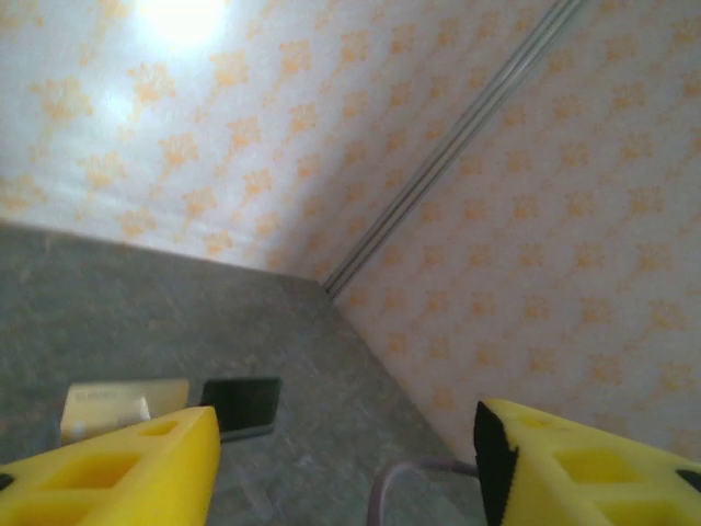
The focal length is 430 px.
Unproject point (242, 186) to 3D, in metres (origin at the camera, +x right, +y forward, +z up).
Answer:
(-0.160, 0.673, 0.121)

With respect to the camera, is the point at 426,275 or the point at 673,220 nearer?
the point at 673,220

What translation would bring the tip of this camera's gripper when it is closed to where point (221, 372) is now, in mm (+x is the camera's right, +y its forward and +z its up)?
(-154, 441, -99)

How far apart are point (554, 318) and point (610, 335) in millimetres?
87

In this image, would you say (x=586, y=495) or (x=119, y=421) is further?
(x=119, y=421)

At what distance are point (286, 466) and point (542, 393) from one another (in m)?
0.480

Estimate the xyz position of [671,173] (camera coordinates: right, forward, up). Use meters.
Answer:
(0.519, 0.678, 0.144)

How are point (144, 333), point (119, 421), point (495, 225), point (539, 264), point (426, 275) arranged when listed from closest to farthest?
point (119, 421) → point (144, 333) → point (539, 264) → point (495, 225) → point (426, 275)

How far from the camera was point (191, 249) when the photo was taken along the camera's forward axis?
0.696m

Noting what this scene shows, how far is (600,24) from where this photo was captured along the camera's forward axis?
0.768 m

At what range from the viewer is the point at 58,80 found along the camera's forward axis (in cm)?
44.0

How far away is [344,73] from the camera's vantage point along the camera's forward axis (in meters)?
0.641

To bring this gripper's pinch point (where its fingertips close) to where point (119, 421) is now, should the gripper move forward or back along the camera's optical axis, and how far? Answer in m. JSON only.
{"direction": "forward", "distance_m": 0.191}

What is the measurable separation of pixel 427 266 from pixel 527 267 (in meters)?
0.196

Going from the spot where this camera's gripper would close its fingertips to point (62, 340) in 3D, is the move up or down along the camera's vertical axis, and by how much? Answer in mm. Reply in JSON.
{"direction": "down", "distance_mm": 40}

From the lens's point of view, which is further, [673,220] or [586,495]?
[673,220]

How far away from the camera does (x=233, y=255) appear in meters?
0.766

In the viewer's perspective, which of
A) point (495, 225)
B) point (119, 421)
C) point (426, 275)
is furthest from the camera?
point (426, 275)

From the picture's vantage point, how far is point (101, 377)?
1.363 ft

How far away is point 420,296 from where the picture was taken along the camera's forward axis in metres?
0.895

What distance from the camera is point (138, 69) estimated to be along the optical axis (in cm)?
47.6

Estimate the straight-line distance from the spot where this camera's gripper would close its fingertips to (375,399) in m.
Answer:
0.667

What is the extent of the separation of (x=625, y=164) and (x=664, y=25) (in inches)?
9.38

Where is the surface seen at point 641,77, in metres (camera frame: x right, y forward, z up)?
(0.500, 0.721, 0.315)

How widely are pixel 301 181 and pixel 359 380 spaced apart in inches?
14.08

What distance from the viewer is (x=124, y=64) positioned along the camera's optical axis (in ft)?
1.526

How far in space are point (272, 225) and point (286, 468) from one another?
42.2cm
